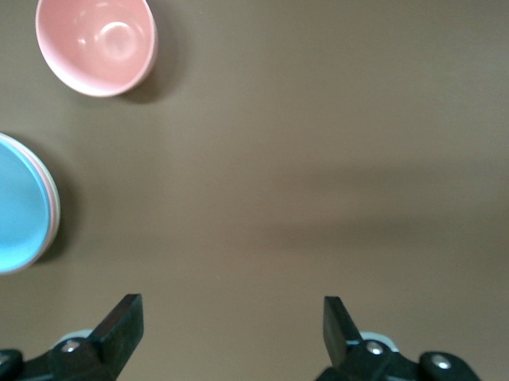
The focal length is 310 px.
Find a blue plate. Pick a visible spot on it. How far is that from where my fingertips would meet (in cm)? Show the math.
Where the fingertips would meet: at (236, 303), depth ~ 16.4 cm
Blue plate: at (15, 208), depth ~ 44.0 cm
Forward = object depth - fingertip depth = 44.0 - 16.4 = 27.6 cm
Right of the fingertips ~ -33.7 cm
Down from the fingertips ~ -3.6 cm
Straight-line distance = sqrt(forward**2 + right**2 + down**2) = sqrt(27.6**2 + (-33.7)**2 + (-3.6)**2) = 43.7 cm
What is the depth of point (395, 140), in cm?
39.5
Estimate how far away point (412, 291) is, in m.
0.44
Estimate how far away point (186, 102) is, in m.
0.40
